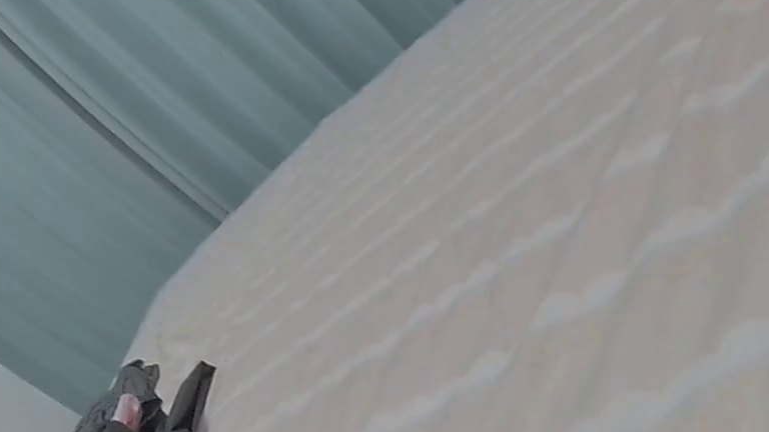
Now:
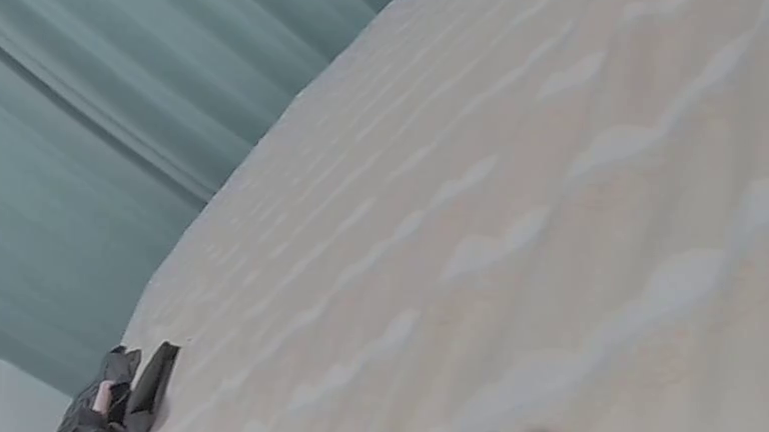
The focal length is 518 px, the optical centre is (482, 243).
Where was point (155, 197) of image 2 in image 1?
[166, 209]
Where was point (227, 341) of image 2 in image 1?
[277, 365]
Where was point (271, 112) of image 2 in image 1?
[289, 135]
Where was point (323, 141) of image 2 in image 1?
[363, 175]
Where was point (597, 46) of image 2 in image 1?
[658, 128]
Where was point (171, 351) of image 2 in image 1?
[208, 370]
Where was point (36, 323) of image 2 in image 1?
[35, 326]
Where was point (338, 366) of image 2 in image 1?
[422, 398]
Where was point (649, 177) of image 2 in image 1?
[717, 256]
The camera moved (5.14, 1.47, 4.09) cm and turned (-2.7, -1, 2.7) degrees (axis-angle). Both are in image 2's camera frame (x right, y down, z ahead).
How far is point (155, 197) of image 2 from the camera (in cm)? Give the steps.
Match in image 1: (166, 209)
Lens distortion: too large to triangulate
Depth ≈ 158.3 cm
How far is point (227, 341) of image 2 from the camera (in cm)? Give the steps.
Match in image 1: (277, 365)
Lens distortion: too large to triangulate
Depth ≈ 45.6 cm
